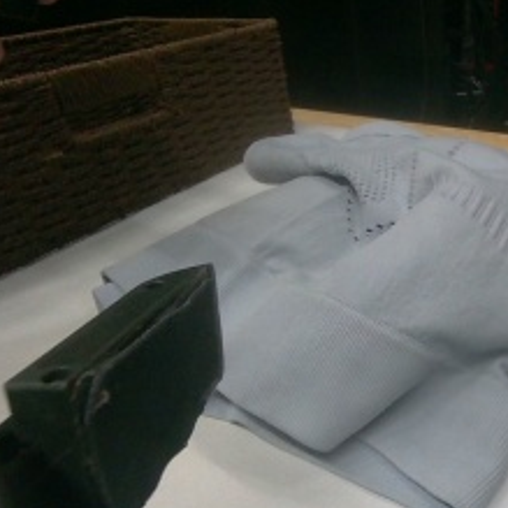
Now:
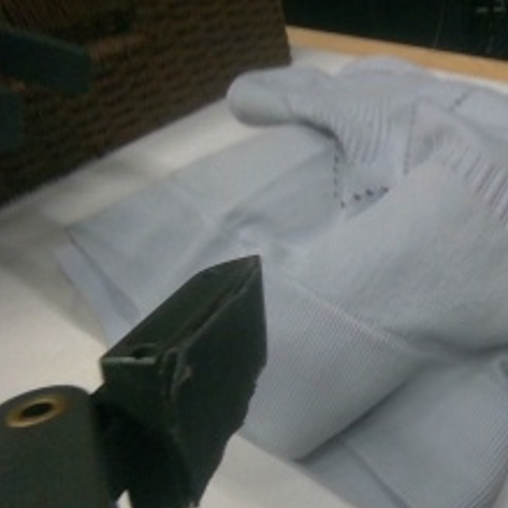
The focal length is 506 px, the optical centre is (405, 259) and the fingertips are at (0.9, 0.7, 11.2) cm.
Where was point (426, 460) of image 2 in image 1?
[439, 451]
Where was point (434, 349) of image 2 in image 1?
[443, 350]
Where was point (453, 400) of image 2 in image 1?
[460, 399]
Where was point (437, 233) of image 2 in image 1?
[441, 249]
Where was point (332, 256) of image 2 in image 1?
[353, 272]
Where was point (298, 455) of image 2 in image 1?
[324, 450]
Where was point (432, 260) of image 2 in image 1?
[438, 271]
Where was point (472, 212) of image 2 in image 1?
[469, 232]
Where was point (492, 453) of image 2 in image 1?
[498, 443]
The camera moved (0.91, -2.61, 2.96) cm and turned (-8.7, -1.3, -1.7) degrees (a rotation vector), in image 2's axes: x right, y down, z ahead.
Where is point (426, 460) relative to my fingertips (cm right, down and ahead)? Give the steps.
Same point in image 1: (439, 451)
Lens distortion: small
Corrected for the turn = (439, 451) rotated by (8.7, 1.3, 1.7) degrees = (444, 369)
Shift in y = 369 - 460 = -91 px
Pixels from centre = 369 - 259 = 110 px
Depth = (focal length × move down - pixels from centre × move ahead) / shift = (506 × (-2.61) - 110 × 2.96) / (-91) = (-1320.66 - 325.6) / (-91) = -1646.26 / (-91) = 18.1 cm
Right of the camera = (x - centre x) × depth / focal length = (426 - 405) × 18.1 / 506 = 0.8 cm
Down from the camera = (y - centre y) × depth / focal length = (460 - 259) × 18.1 / 506 = 7.2 cm
From the fingertips = (right, down, depth) - fingertips = (0.8, 7.2, 18.1) - (0.9, 0.7, 11.2) = (-0.1, 6.5, 6.9) cm
Between the fingers? no
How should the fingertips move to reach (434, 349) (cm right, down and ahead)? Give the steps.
Same point in image 1: (443, 350)
Lens distortion: small
Corrected for the turn = (443, 350) rotated by (8.7, 1.3, 1.7) degrees = (452, 274)
Shift in y = 274 - 349 = -75 px
Pixels from centre = 274 - 259 = 15 px
Depth = (focal length × move down - pixels from centre × move ahead) / shift = (506 × (-2.61) - 15 × 2.96) / (-75) = (-1320.66 - 44.4) / (-75) = -1365.06 / (-75) = 18.2 cm
Right of the camera = (x - centre x) × depth / focal length = (434 - 405) × 18.2 / 506 = 1.0 cm
Down from the camera = (y - centre y) × depth / focal length = (349 - 259) × 18.2 / 506 = 3.2 cm
From the fingertips = (right, down, depth) - fingertips = (1.0, 3.2, 18.2) - (0.9, 0.7, 11.2) = (0.1, 2.5, 7.0) cm
Between the fingers? no
